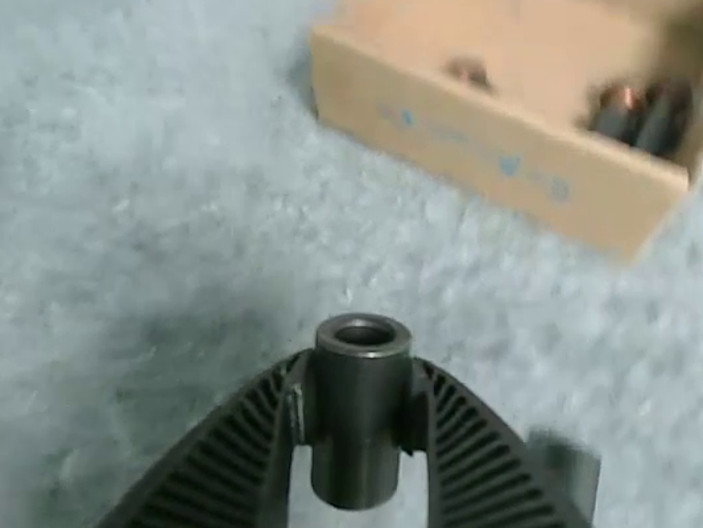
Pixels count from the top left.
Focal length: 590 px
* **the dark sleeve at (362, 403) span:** 3.8cm
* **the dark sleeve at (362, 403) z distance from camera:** 11.0cm
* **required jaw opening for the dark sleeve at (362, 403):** 2.1cm
